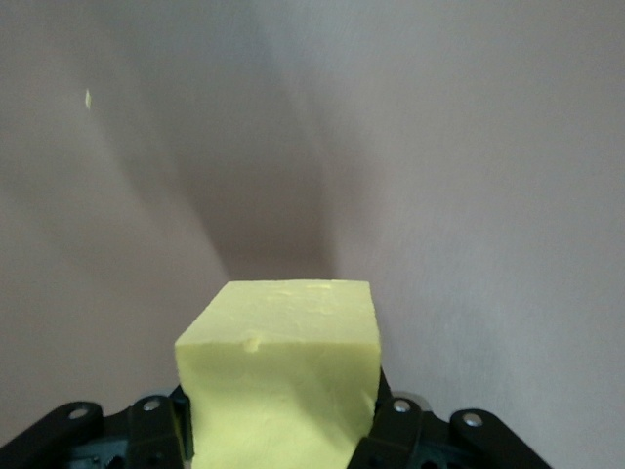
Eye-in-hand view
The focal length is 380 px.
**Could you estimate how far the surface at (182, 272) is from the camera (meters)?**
0.243

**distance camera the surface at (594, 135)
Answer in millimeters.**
197

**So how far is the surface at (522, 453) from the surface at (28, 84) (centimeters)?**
29.7

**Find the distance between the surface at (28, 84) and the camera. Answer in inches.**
8.8

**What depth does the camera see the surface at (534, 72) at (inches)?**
7.6

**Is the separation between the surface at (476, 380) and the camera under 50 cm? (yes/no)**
yes

